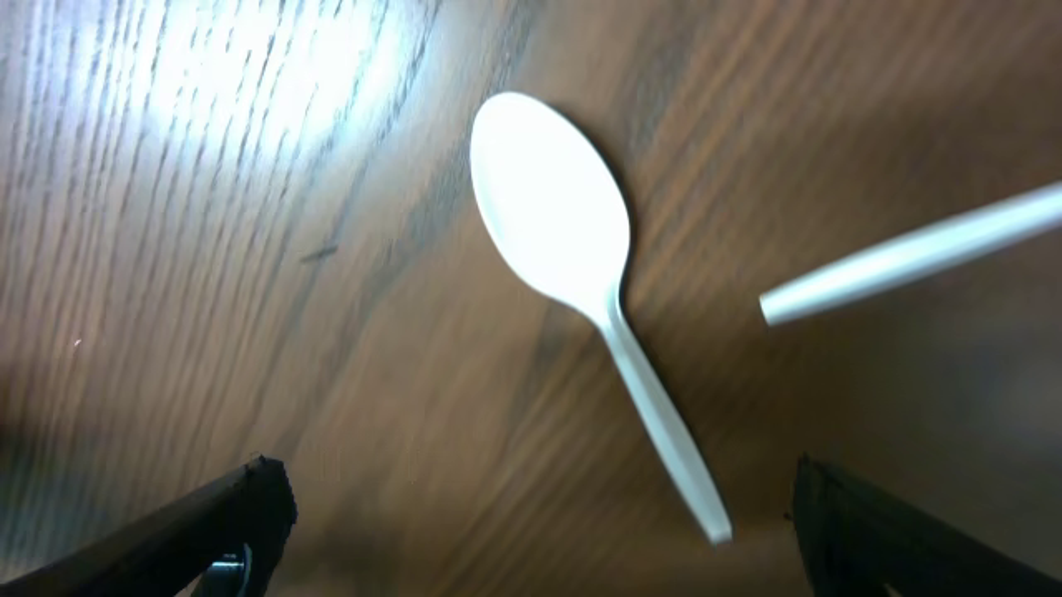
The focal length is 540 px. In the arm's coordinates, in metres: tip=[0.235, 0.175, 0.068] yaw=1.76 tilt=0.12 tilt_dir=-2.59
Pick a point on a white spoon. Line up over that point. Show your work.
White spoon: pixel (548, 191)
Spot straight below the gripper: (543, 318)
Gap right in the image ~ 0.001 m
Gap up in the image ~ 0.041 m
Image right, in the arm's axes = (cos(yaw), sin(yaw)) = (cos(1.76), sin(1.76)) = (-0.188, 0.982)
Image up, in the arm's axes = (-sin(yaw), cos(yaw)) = (-0.982, -0.188)
Move = gap right * image right + gap up * image up = 0.001 * (-0.188, 0.982) + 0.041 * (-0.982, -0.188) = (-0.040, -0.007) m
Goal = tip + move = (0.235, 0.175) + (-0.040, -0.007) = (0.195, 0.168) m
Distance to move = sqrt((-0.040)**2 + (-0.007)**2) = 0.041 m
Lined up already (within 0.02 m)? 0.041 >= 0.02, so no
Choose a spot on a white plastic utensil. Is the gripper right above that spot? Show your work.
White plastic utensil: pixel (986, 229)
Spot straight below the gripper: (543, 318)
Gap right in the image ~ 0.126 m
Gap up in the image ~ 0.032 m
Image right, in the arm's axes = (cos(yaw), sin(yaw)) = (cos(1.76), sin(1.76)) = (-0.188, 0.982)
Image up, in the arm's axes = (-sin(yaw), cos(yaw)) = (-0.982, -0.188)
Move = gap right * image right + gap up * image up = 0.126 * (-0.188, 0.982) + 0.032 * (-0.982, -0.188) = (-0.055, 0.118) m
Goal = tip + move = (0.235, 0.175) + (-0.055, 0.118) = (0.180, 0.293) m
Distance to move = sqrt((-0.055)**2 + 0.118**2) = 0.130 m
Lined up (within 0.02 m)? 0.130 >= 0.02, so no
